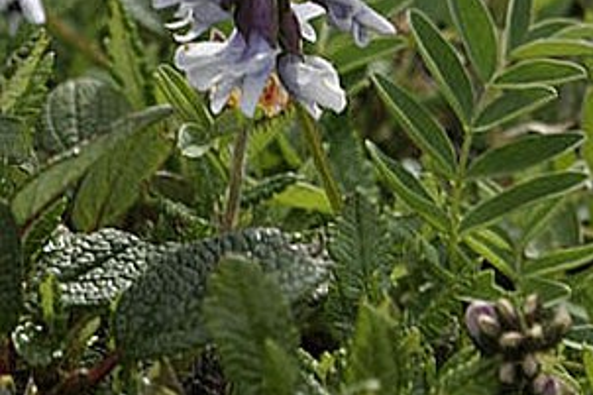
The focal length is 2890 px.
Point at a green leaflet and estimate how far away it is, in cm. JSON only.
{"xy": [187, 282], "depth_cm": 30.9}
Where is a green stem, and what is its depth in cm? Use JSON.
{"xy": [321, 160], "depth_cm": 32.9}
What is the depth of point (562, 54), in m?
0.35
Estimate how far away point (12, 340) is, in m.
0.32
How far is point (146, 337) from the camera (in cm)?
30.7
